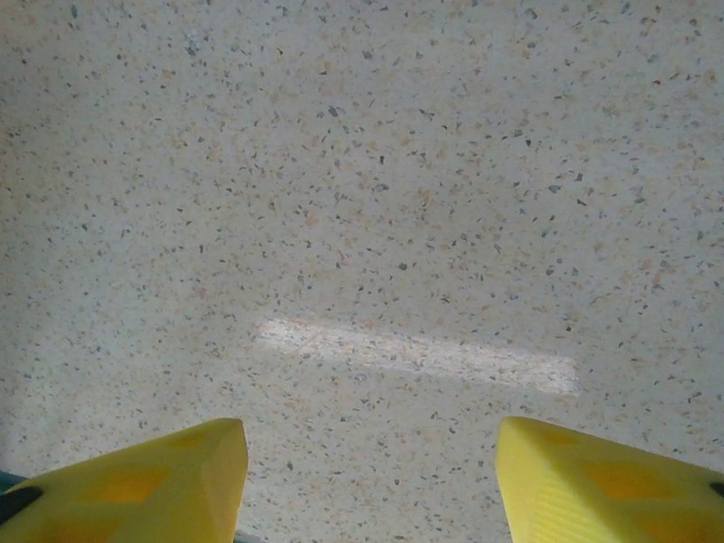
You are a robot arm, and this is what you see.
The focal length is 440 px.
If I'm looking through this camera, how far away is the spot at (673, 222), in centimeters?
17.0 cm.
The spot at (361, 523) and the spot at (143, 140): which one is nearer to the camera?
The spot at (143, 140).
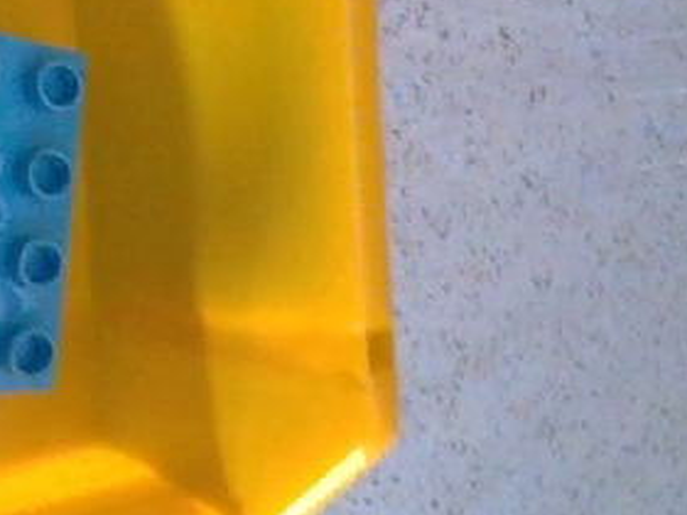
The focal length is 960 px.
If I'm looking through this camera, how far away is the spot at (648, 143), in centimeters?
38.2 cm.
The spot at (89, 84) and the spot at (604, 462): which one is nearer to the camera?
The spot at (89, 84).
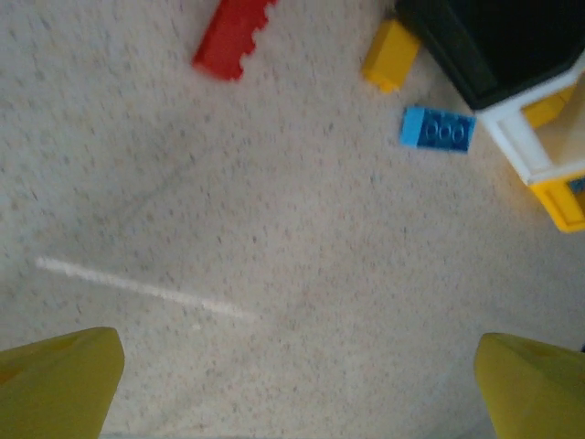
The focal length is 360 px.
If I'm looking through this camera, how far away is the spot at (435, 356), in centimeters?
44.8 cm.
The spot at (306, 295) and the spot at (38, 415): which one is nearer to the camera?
The spot at (38, 415).
